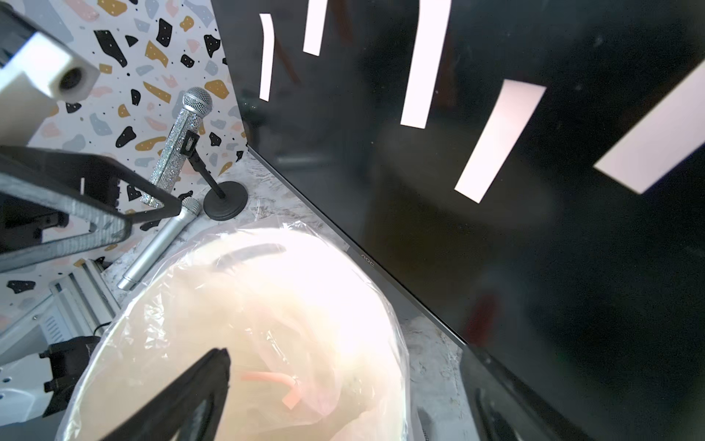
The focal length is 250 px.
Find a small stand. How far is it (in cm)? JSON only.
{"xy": [226, 198], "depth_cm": 65.2}
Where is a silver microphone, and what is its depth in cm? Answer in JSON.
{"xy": [174, 227], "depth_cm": 60.9}
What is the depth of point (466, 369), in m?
0.093
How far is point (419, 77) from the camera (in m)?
0.179
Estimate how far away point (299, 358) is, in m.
0.368
